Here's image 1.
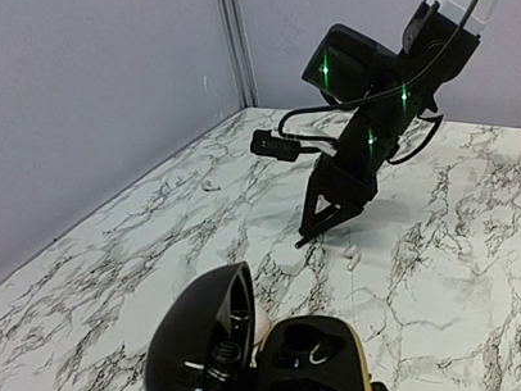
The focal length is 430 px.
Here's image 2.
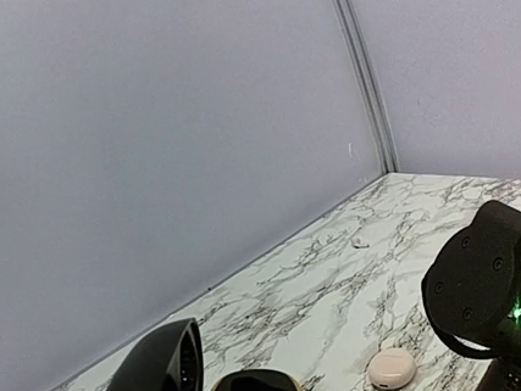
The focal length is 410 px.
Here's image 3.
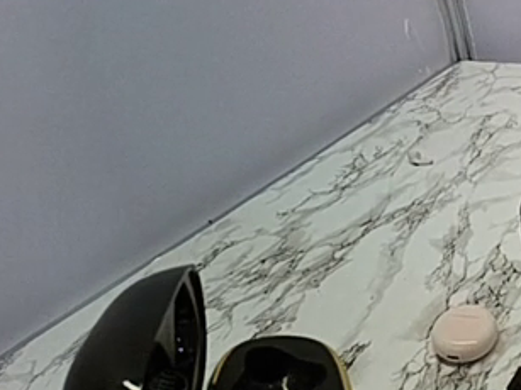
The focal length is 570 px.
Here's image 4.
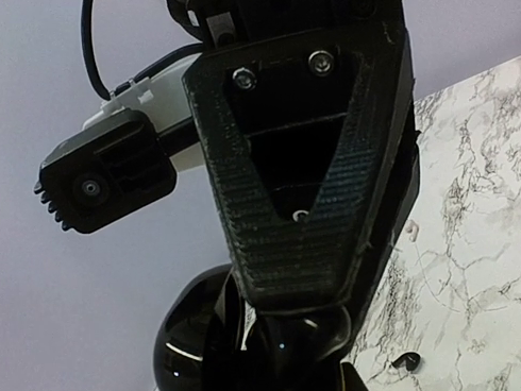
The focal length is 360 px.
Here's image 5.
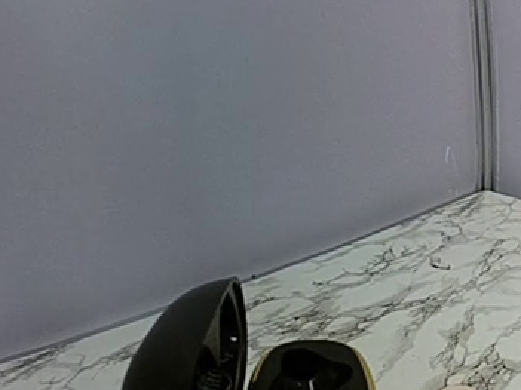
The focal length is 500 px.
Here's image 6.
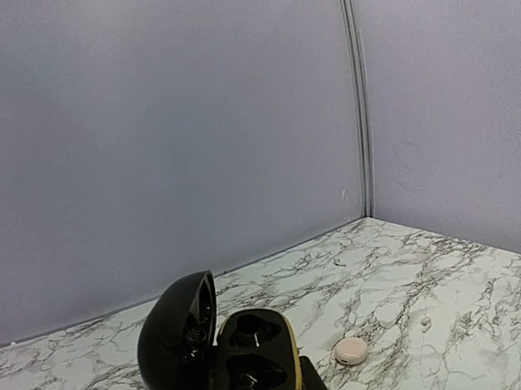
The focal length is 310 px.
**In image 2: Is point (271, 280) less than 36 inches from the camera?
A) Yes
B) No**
A

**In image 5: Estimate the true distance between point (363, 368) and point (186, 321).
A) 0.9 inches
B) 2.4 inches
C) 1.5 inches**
C

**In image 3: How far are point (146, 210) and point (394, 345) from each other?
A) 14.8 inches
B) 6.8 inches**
A

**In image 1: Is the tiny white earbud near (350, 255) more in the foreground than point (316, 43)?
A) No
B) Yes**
B

